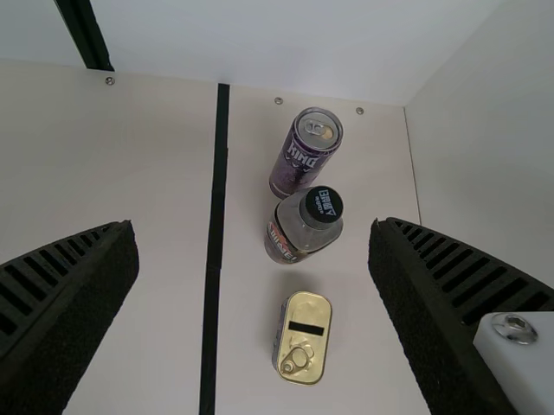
true length of the SPAM tin:
100 mm.
the purple can camera depth:
370 mm.
grip width for the purple can:
54 mm.
the SPAM tin span across:
60 mm.
range the purple can at [305, 154] to the SPAM tin at [303, 337]:
211 mm.
